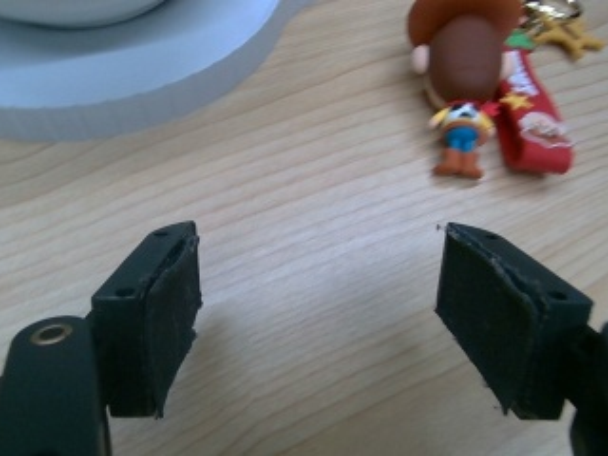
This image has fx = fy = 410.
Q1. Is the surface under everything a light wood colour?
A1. Yes, it is a pale surface with a wood grain pattern.

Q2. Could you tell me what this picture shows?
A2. Two black gripper fingers reach over a light wood-grain surface, with a cowboy figure keychain with a red strap at the upper right and part of a pale bluish-grey rounded object at the upper left.

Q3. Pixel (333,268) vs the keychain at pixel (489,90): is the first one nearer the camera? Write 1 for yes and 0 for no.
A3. 1

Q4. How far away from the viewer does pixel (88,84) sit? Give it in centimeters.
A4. Its depth is about 13.8 centimeters.

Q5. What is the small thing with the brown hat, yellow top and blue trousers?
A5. It is a little cowboy figure that looks like a keychain charm.

